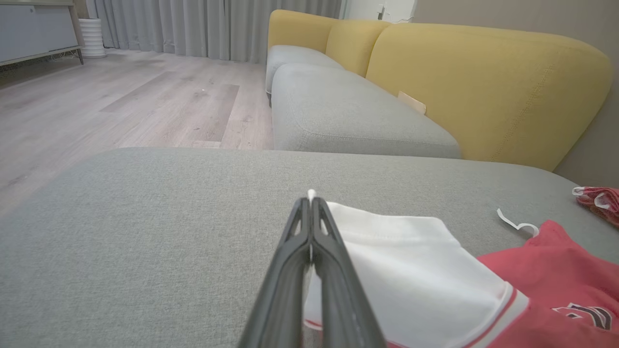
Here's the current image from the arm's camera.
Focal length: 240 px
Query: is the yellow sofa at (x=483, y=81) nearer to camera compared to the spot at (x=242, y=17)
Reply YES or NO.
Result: YES
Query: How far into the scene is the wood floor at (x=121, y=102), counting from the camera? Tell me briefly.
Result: 149.5 cm or so.
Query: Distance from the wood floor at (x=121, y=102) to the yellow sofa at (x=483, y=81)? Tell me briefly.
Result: About 194.6 cm apart.
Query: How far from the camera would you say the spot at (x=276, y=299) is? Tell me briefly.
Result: The camera is 6.1 cm from the spot at (x=276, y=299).
